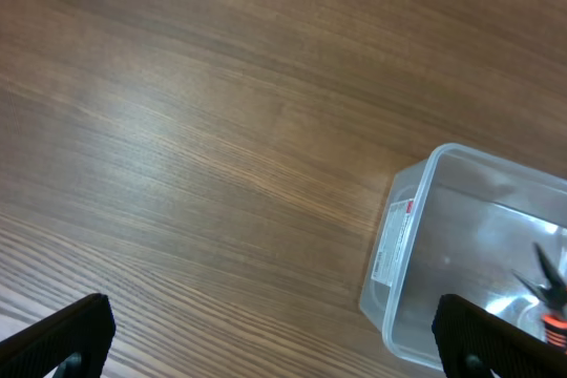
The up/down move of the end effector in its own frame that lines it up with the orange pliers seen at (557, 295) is 7 inches down.
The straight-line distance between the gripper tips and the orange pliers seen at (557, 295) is 16 inches.
